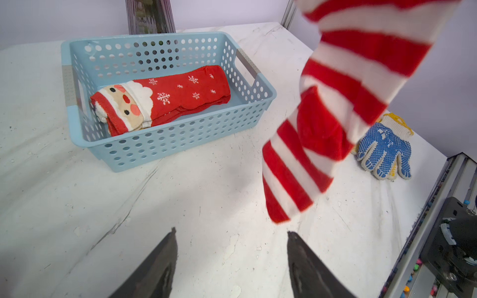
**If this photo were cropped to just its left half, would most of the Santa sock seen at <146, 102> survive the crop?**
yes

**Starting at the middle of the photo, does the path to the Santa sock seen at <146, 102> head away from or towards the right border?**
away from

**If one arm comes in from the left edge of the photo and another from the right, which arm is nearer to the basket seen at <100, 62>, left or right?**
left

